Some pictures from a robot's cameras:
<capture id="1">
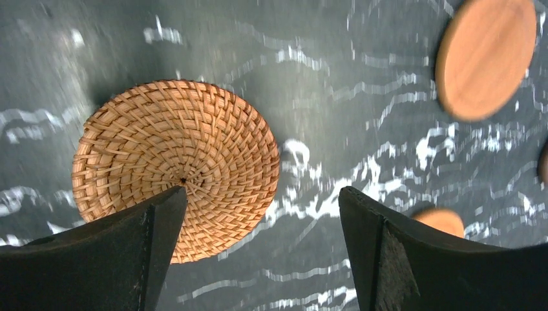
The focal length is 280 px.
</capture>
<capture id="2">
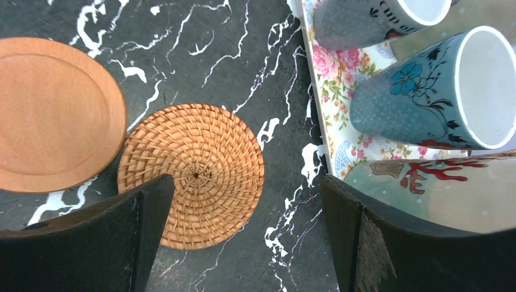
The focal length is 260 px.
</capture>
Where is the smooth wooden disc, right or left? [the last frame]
left
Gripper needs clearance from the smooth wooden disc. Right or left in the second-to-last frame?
left
